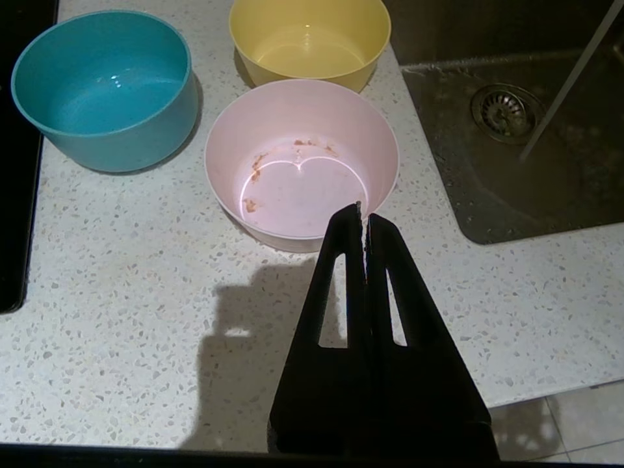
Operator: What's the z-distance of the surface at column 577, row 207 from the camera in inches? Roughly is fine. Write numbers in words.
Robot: Twenty-three inches
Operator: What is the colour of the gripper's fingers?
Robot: Black
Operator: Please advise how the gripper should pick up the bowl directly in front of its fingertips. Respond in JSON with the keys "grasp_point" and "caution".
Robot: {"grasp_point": "Pinch the rim, with one finger inside the wall and one outside", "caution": "Keep the bowl level and avoid touching the residue inside it"}
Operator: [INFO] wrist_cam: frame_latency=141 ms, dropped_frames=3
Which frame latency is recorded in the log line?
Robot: The recorded frame latency is 141 ms.
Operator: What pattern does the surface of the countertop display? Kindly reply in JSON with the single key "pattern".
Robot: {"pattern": "speckled"}
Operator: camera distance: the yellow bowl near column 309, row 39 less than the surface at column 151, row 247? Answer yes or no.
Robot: No
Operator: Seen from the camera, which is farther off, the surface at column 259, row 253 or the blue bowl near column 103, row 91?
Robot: The blue bowl near column 103, row 91
